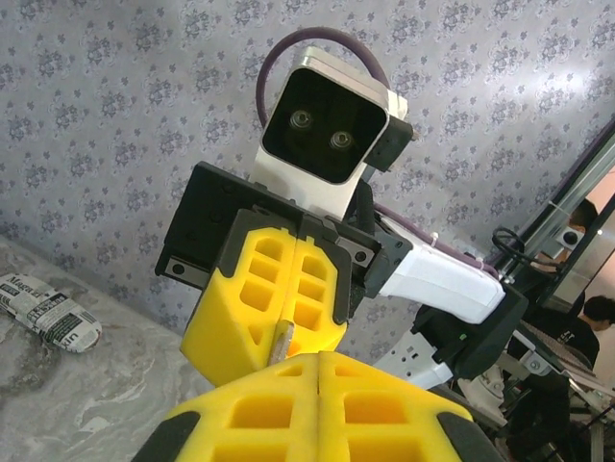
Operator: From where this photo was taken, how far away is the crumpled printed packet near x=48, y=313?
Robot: approx. 53.4 centimeters
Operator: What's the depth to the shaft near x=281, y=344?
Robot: approx. 11.0 centimeters
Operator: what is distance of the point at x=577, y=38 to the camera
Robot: approx. 64.3 centimeters
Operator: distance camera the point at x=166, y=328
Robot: approx. 72.5 centimeters
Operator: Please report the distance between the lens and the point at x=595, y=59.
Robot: approx. 65.4 centimeters
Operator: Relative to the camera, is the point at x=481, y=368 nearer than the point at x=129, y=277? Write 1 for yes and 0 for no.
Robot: 1
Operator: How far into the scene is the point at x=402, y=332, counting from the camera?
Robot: approx. 79.2 centimeters
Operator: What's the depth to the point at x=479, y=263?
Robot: approx. 41.9 centimeters
